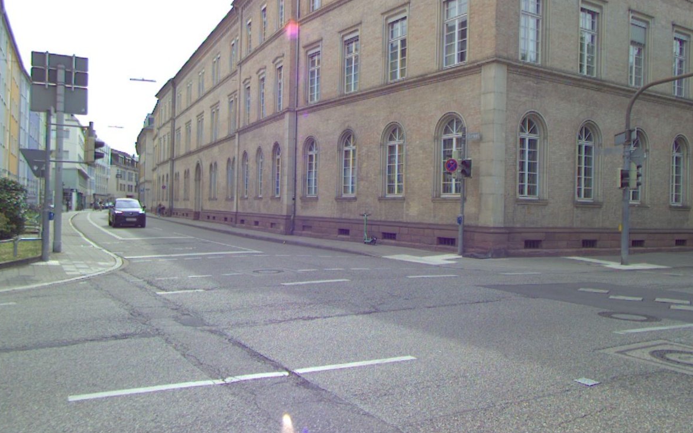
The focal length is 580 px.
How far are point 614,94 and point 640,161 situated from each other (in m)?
3.00

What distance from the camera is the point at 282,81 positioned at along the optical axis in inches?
1130

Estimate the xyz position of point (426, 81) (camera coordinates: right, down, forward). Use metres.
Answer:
(2.76, -4.58, 20.71)

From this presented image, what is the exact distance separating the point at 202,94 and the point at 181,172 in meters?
10.5

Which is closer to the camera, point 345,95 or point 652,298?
point 652,298

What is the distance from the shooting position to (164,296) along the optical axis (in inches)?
340

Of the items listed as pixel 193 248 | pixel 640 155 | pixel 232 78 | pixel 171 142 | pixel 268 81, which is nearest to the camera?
pixel 193 248

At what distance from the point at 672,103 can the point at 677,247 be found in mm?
5689

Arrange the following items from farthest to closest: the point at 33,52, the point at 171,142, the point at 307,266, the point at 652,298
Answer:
the point at 171,142, the point at 33,52, the point at 307,266, the point at 652,298

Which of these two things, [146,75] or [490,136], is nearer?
[490,136]

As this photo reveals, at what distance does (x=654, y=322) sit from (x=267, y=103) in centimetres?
2554

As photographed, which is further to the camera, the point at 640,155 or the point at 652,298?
the point at 640,155

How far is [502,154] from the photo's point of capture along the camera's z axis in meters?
18.8

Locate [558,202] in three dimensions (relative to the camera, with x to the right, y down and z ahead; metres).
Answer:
(7.19, -0.47, 20.54)

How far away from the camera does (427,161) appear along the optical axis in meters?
20.7

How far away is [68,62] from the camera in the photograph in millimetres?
15694

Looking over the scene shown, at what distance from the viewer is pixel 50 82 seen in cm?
1555

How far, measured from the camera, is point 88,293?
9022 millimetres

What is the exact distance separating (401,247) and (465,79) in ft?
18.8

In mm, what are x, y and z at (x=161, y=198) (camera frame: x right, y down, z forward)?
(-20771, -1886, 63663)

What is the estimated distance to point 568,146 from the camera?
2076cm

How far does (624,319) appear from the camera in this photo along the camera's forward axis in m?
7.93

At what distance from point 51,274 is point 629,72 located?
70.9 feet
